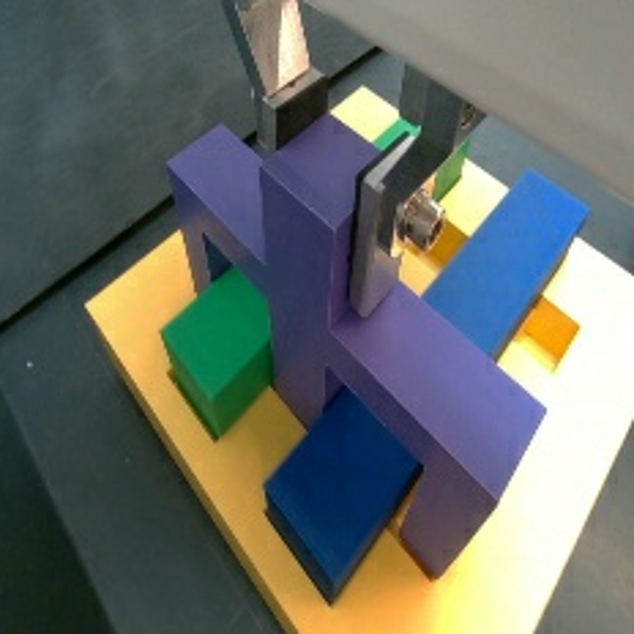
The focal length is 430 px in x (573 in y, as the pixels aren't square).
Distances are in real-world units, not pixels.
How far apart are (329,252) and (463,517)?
0.08m

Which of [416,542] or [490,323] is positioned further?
[490,323]

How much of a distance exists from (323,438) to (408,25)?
0.392 ft

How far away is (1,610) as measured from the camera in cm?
15.4

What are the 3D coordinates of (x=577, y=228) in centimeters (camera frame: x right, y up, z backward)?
(13.5, 3.4, -22.6)

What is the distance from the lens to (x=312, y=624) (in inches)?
6.32

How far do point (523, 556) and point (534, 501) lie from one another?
0.02 m

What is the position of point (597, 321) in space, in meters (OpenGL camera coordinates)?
(0.149, -0.002, -0.231)

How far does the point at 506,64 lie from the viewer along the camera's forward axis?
61 millimetres

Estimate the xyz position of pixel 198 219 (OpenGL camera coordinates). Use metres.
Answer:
(-0.051, 0.031, -0.182)

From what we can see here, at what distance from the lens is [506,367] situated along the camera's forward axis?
216mm

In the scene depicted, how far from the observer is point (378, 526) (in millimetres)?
155

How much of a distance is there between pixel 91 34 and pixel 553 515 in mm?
361

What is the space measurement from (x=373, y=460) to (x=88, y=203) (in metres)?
0.26

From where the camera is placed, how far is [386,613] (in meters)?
0.16

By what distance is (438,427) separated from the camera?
0.13 m

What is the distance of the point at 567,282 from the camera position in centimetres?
24.3

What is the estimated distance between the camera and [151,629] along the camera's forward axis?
203mm

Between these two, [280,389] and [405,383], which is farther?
[280,389]

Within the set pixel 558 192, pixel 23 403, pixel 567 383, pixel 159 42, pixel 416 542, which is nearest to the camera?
pixel 416 542

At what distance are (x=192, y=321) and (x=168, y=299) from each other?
0.162 feet

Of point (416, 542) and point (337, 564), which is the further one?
point (416, 542)

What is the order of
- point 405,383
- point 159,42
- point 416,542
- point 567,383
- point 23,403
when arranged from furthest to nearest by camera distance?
point 159,42 → point 23,403 → point 567,383 → point 416,542 → point 405,383
